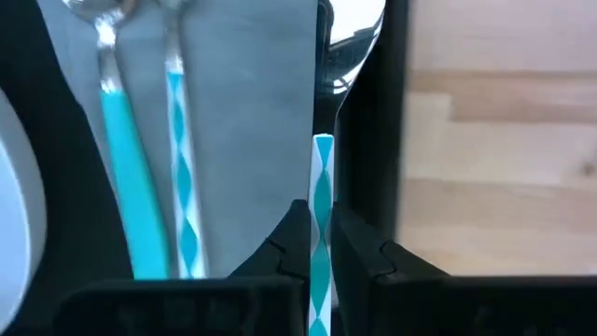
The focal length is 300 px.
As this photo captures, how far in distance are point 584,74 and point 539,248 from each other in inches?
3.67

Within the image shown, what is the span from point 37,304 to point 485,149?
11.96 inches

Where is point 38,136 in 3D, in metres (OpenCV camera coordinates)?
(-0.143, -0.017, 0.167)

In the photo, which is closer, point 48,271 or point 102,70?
point 102,70

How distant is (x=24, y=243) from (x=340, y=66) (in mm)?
209

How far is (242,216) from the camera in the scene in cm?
17.7

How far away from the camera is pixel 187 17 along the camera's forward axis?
0.458 feet

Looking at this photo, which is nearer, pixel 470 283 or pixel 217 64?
pixel 470 283

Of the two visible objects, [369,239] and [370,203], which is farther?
[370,203]

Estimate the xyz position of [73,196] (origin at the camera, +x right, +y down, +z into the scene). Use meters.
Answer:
(-0.133, 0.018, 0.179)

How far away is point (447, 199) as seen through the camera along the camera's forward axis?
16.2 cm

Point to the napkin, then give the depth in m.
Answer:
[248,111], 0.157 m

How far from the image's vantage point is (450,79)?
143mm

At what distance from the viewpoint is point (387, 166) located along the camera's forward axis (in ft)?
0.522

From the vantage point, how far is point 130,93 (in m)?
0.153

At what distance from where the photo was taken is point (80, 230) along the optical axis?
0.187 meters

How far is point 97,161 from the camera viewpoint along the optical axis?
17.0 centimetres

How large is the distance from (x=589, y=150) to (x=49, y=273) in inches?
12.72
